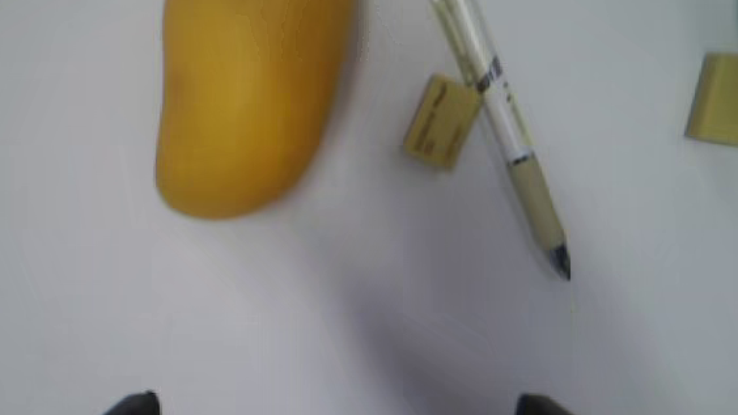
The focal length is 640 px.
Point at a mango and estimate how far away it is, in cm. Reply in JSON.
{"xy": [257, 46], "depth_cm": 20.7}
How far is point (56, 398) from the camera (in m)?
0.287
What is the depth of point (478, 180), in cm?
26.4
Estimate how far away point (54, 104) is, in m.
0.263
